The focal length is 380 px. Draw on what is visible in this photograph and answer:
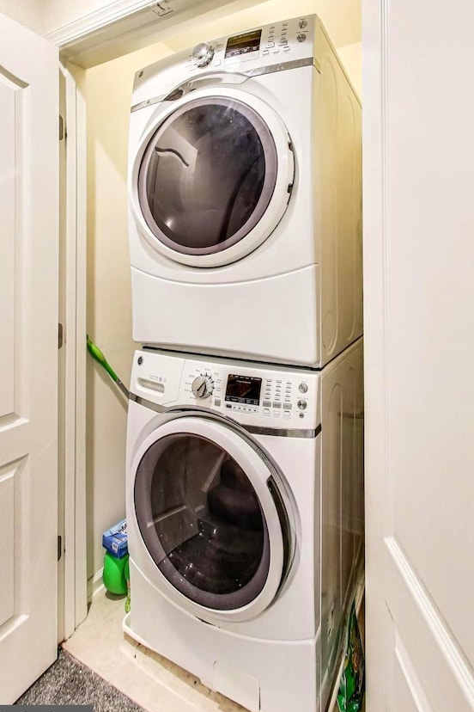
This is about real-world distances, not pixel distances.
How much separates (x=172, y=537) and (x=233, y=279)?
886 mm

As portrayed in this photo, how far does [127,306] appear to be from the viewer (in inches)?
73.0

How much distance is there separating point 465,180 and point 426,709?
2.30 ft

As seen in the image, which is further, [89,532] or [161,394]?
[89,532]

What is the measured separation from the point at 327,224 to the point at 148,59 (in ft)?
4.65

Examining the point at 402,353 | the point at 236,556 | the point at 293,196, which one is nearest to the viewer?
the point at 402,353

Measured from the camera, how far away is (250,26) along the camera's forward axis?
1800mm

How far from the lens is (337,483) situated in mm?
1255

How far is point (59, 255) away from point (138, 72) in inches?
27.3

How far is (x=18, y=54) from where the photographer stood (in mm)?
1115

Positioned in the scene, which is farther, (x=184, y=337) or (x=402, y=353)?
(x=184, y=337)

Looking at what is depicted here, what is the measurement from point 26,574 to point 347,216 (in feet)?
5.36

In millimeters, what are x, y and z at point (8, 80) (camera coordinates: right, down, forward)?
(-694, -836, 1105)

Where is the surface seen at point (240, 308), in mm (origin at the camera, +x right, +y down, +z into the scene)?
(11, -145, 1134)

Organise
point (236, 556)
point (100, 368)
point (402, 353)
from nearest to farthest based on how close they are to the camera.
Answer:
point (402, 353) → point (236, 556) → point (100, 368)

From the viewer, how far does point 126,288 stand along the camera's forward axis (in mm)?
1845

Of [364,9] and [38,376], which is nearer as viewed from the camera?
[364,9]

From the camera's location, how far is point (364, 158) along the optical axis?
70 cm

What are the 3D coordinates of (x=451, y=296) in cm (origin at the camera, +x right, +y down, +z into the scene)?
(26, -7, 46)

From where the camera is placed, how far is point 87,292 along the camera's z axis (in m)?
1.62

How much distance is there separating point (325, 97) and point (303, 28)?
0.18 metres

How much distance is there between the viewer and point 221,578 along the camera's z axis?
4.01ft

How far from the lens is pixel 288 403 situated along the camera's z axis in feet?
3.52
